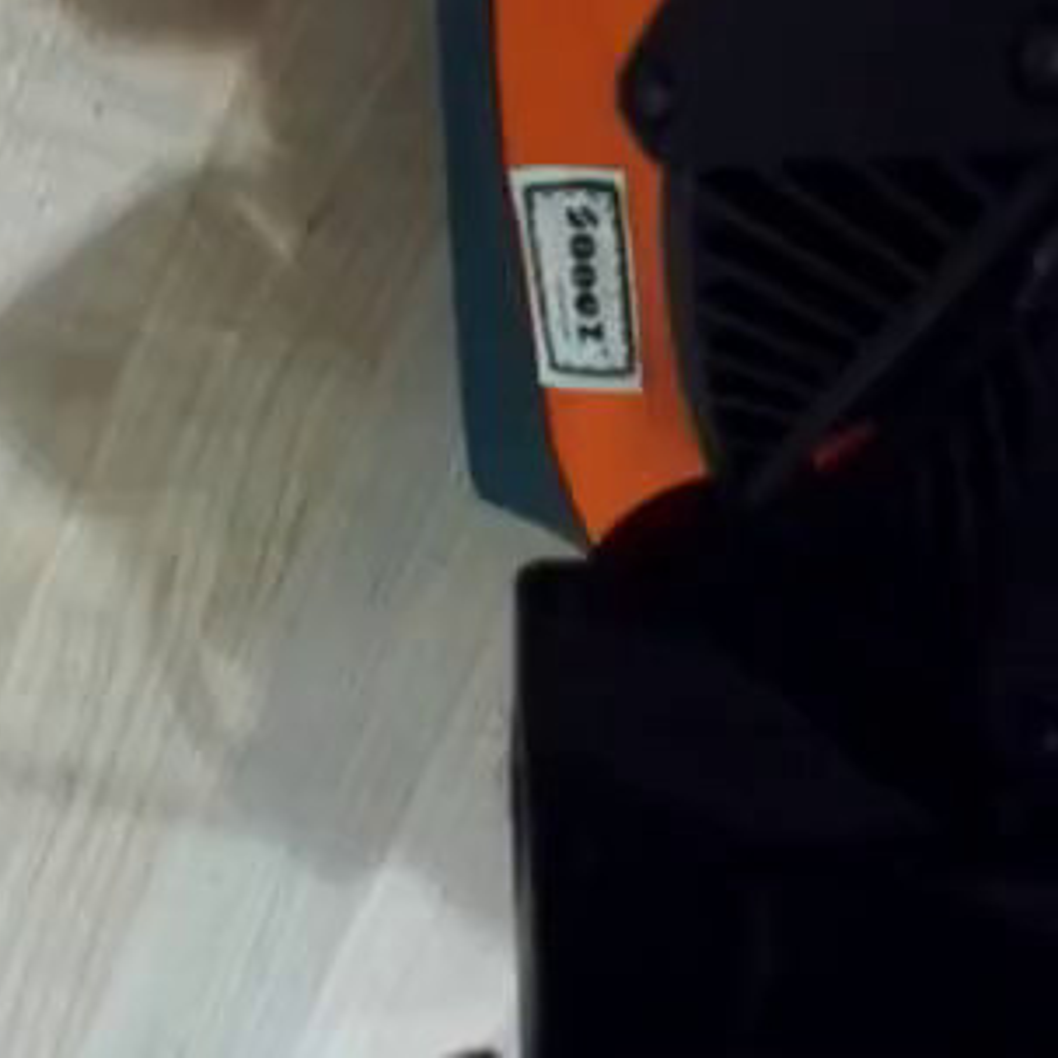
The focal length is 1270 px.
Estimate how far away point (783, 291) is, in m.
0.172
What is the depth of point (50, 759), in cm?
25.6
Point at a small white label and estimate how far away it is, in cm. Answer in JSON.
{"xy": [567, 200], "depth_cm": 17.3}
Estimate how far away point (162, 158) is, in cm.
23.4
